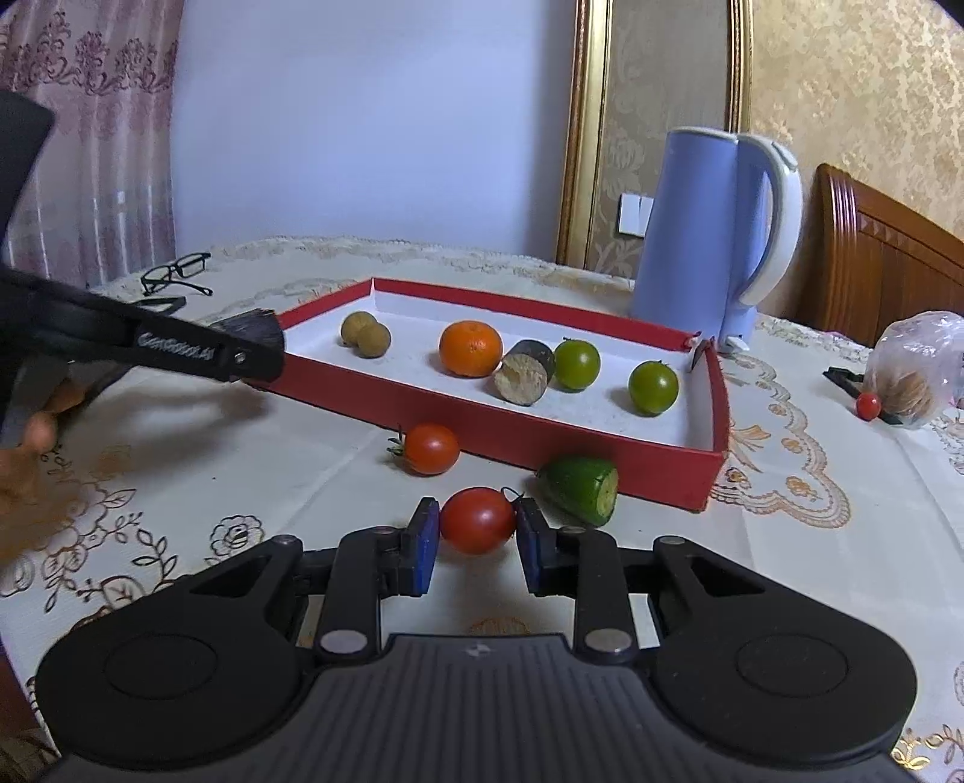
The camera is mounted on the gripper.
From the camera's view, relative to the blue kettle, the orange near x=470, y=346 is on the left.
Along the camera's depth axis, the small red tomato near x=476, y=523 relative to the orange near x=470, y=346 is closer.
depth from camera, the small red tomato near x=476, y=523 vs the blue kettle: closer
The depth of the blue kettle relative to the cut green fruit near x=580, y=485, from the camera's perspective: farther.
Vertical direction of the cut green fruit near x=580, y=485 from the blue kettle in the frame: down
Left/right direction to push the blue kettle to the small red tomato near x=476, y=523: left.
